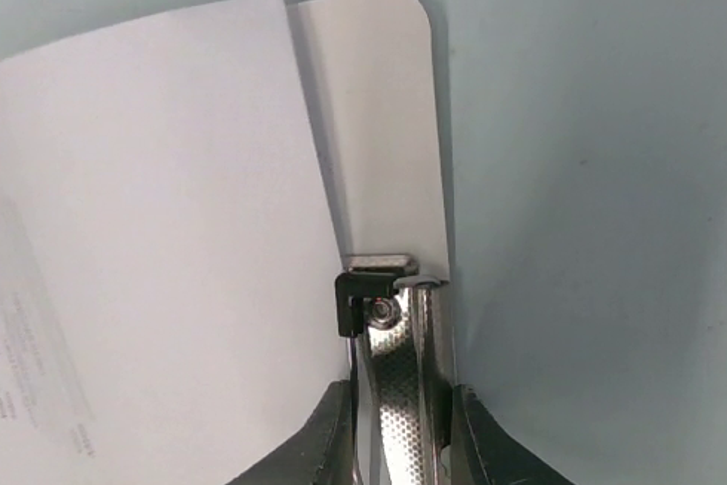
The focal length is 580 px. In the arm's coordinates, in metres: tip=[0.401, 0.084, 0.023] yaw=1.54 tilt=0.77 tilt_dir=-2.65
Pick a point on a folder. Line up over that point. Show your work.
Folder: at (376, 89)
Spot straight below the gripper: (407, 395)
Offset right in the picture: about -0.010 m
Offset up in the picture: about 0.076 m
Picture right, in the arm's axes = (cos(yaw), sin(yaw)) = (cos(1.54), sin(1.54)) = (0.031, 1.000)
Picture up, in the arm's axes = (-sin(yaw), cos(yaw)) = (-1.000, 0.031)
Move = offset right * picture right + offset up * picture up = -0.010 * (0.031, 1.000) + 0.076 * (-1.000, 0.031) = (-0.076, -0.008) m
Goal = tip + move = (0.401, 0.084) + (-0.076, -0.008) = (0.325, 0.076) m
Length of the move = sqrt((-0.076)^2 + (-0.008)^2) = 0.076 m
Already lined up (within 0.02 m)? 0.076 >= 0.02, so no
